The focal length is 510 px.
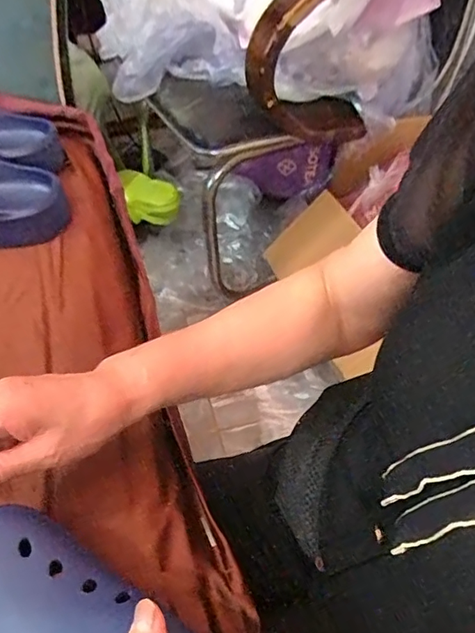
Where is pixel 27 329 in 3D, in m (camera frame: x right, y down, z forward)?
(-0.202, 0.017, 0.490)

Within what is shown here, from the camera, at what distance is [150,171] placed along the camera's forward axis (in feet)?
5.06

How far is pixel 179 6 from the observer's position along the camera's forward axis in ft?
3.45

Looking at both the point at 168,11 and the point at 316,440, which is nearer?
the point at 316,440

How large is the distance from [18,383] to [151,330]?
0.26 meters

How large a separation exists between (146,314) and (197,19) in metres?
0.72

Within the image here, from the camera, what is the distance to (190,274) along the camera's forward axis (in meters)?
1.38

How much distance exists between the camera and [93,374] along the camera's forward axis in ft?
1.08

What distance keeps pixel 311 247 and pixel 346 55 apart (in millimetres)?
326

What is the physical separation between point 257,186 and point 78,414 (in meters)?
1.40

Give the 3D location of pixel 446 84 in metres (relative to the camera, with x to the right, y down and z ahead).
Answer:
(0.406, -0.427, 1.189)

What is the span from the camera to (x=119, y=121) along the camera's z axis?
6.057 ft

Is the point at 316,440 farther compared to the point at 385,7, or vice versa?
the point at 385,7

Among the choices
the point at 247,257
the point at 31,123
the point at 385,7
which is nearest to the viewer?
the point at 31,123

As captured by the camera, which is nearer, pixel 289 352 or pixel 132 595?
pixel 132 595

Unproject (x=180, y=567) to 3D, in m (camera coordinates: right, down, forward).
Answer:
(-0.041, 0.177, 0.326)

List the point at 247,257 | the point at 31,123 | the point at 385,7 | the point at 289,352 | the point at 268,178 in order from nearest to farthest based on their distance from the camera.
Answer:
1. the point at 289,352
2. the point at 31,123
3. the point at 385,7
4. the point at 247,257
5. the point at 268,178

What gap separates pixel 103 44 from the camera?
1.22 m

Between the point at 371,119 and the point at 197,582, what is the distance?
977 mm

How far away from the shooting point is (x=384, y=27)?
3.423 feet

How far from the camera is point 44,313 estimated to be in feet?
1.63

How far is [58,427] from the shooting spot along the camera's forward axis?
0.970ft

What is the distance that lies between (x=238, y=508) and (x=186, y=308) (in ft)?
2.98
